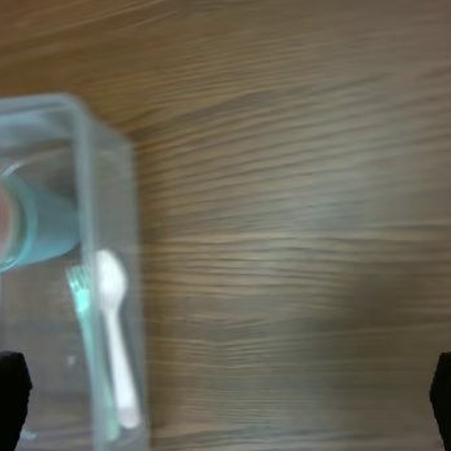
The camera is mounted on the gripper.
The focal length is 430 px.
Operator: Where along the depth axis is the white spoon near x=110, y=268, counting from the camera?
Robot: Estimated at 395 millimeters.
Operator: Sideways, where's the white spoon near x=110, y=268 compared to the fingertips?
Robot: About 107 millimeters left.
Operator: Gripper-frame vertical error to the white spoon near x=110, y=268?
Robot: Go 133 millimeters down.
